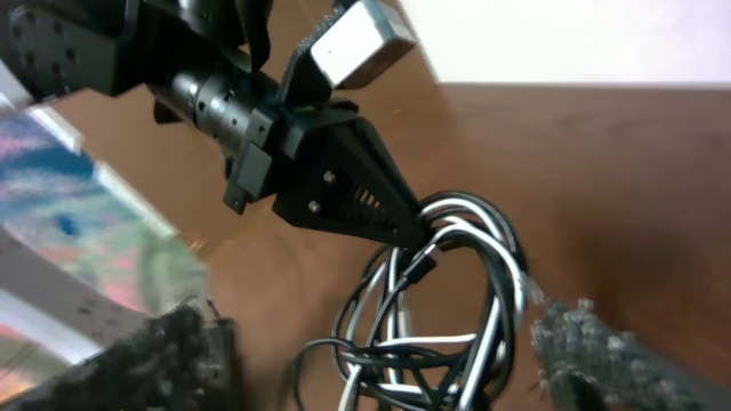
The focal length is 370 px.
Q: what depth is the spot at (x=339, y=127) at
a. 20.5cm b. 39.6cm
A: a
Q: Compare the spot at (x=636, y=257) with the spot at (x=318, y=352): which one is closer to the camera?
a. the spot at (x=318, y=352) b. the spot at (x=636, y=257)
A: b
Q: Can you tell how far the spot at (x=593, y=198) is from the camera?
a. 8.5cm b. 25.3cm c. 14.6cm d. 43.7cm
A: d
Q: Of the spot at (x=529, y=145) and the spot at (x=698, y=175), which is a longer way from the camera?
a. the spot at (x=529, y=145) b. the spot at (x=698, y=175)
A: a
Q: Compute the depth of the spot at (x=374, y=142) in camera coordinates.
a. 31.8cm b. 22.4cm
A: b
